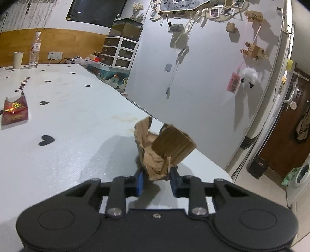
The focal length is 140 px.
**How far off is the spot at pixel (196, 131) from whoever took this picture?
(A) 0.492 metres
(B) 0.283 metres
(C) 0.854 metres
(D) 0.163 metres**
C

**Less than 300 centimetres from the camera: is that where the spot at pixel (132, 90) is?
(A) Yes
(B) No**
A

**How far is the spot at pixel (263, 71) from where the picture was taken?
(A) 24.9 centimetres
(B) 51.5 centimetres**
B

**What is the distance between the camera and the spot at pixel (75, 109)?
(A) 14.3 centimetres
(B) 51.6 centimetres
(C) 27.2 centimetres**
C

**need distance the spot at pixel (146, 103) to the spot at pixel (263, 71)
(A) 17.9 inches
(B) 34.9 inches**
B

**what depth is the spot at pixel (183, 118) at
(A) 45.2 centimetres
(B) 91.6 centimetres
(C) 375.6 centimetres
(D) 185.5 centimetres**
B

